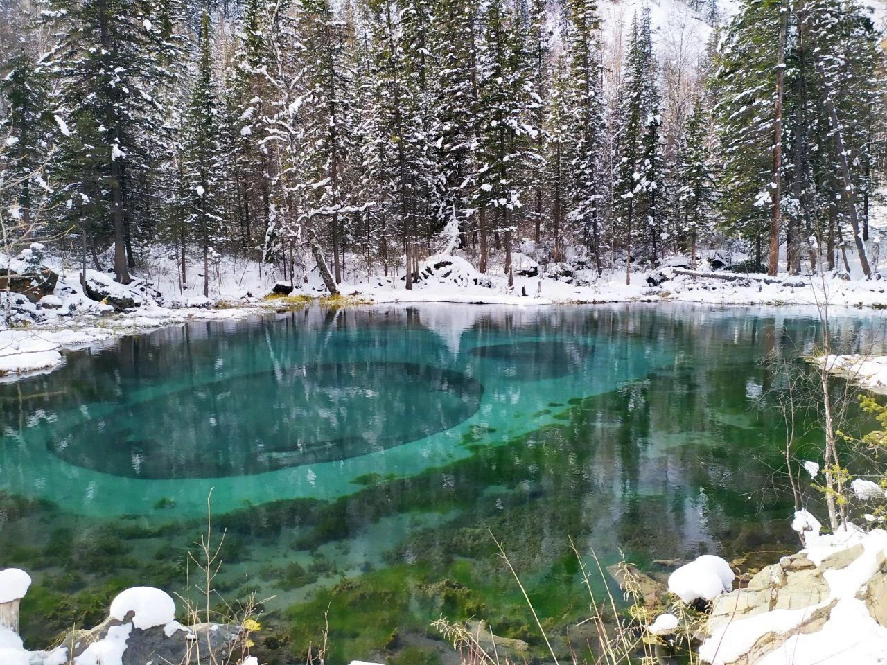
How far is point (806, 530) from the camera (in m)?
4.83
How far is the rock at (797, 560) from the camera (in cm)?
423.8
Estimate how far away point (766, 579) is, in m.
4.16
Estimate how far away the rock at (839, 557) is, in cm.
375.8
